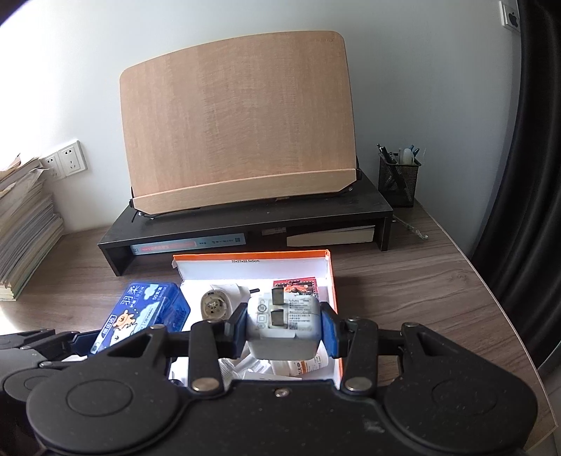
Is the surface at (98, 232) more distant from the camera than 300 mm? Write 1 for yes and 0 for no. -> 1
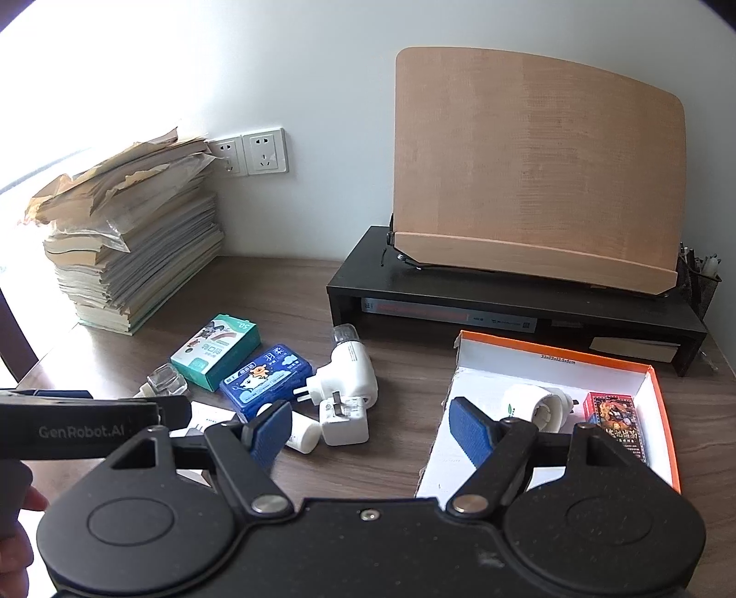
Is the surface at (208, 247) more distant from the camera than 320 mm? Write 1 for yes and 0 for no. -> 1
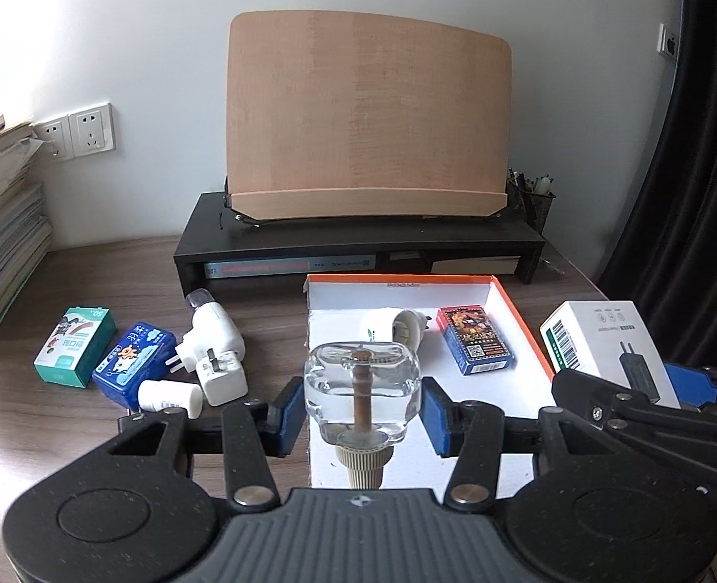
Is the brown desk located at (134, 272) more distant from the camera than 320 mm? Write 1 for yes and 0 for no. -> 1
